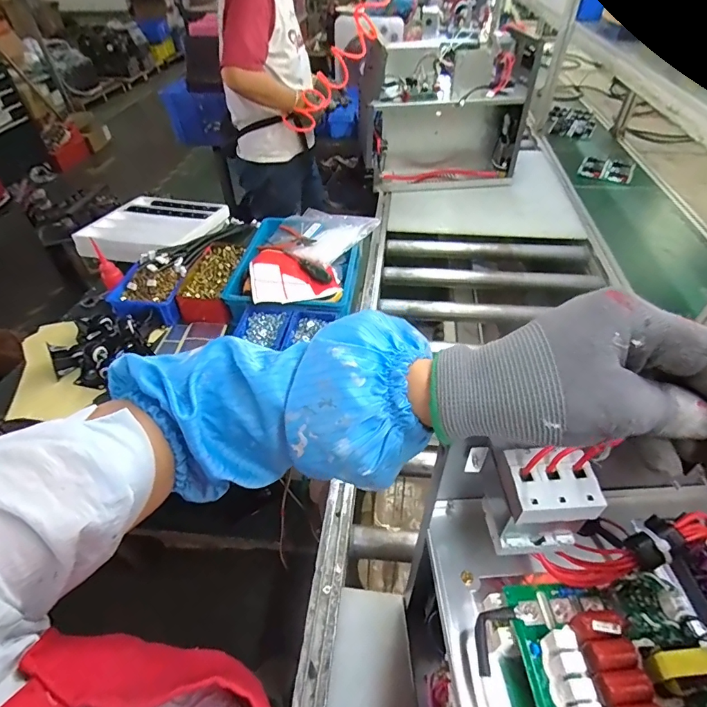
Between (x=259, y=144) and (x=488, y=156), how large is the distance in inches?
33.96

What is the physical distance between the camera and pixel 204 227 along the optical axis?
3.857 ft

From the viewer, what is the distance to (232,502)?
3.679ft

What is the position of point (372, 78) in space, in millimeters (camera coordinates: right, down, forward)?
(59, -861, 1343)

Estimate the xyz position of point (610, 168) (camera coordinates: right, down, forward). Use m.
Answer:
(0.970, -0.696, 1.615)

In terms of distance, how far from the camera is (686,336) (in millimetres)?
185

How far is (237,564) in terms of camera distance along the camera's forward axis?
122.5cm

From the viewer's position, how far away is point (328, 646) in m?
0.56

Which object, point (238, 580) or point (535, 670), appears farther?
point (238, 580)

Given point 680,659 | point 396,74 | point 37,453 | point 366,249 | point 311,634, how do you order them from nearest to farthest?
point 37,453 < point 680,659 < point 311,634 < point 366,249 < point 396,74

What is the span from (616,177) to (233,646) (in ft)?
6.46

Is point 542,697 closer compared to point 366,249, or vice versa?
point 542,697

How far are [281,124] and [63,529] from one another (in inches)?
58.03

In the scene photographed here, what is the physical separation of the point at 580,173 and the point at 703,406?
1.72 metres

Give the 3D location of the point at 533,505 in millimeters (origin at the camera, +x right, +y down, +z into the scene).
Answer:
(112, 95, 267)

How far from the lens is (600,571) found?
30.8 cm

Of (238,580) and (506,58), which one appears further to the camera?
(506,58)

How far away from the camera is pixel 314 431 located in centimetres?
23.5

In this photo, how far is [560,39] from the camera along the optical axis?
171.6cm

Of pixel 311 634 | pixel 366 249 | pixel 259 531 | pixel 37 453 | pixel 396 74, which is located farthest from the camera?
pixel 396 74

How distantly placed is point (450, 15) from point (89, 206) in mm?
2001

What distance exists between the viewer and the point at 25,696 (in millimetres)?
167

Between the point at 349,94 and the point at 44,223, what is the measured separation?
1466 millimetres
